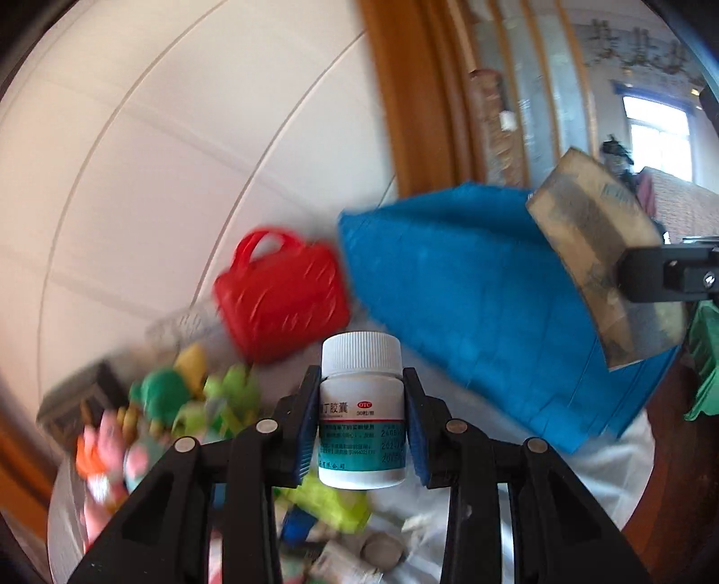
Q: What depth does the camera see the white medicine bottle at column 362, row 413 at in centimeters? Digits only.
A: 8.9
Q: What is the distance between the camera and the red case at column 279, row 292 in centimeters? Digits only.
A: 56.3
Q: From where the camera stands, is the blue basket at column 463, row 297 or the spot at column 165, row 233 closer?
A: blue basket at column 463, row 297
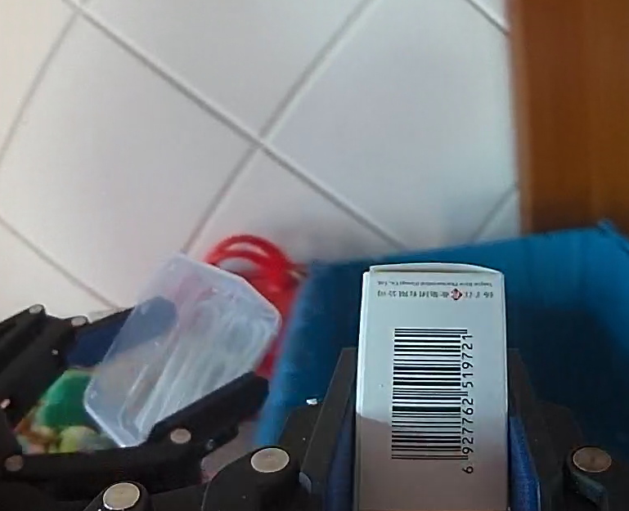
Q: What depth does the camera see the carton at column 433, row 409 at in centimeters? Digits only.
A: 9.1
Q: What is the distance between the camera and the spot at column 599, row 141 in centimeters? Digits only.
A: 71.1
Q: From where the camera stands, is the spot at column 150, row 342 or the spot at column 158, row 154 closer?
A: spot at column 150, row 342
